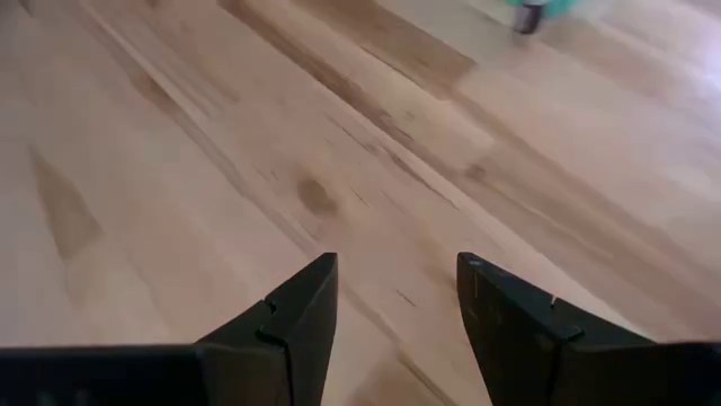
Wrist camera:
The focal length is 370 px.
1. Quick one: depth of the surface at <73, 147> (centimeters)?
28 cm
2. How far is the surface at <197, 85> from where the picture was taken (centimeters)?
29 cm
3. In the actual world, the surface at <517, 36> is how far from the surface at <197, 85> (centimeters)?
25 cm
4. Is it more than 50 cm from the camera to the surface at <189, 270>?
No
